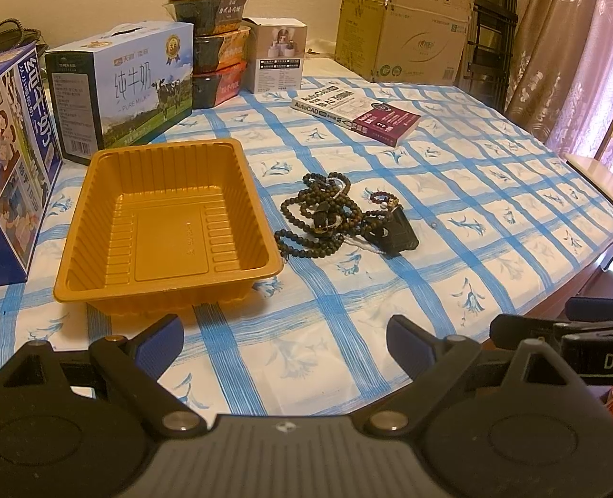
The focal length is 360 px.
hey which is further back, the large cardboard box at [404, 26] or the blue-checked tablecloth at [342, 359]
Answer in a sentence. Between the blue-checked tablecloth at [342, 359] and the large cardboard box at [404, 26], the one that lies farther from the camera is the large cardboard box.
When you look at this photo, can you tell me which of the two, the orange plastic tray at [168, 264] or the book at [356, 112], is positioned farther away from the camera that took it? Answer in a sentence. Comparing how far the orange plastic tray at [168, 264] and the book at [356, 112] are from the camera, the farther is the book.
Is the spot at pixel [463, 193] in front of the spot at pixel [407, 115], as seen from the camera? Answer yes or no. yes
